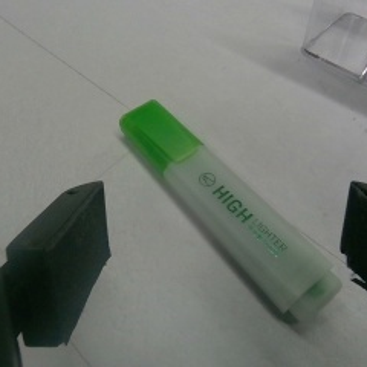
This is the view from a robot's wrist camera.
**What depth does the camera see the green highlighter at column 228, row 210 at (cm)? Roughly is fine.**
about 13 cm

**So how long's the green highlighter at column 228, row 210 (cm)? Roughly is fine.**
about 12 cm

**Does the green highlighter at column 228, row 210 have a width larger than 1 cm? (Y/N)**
Y

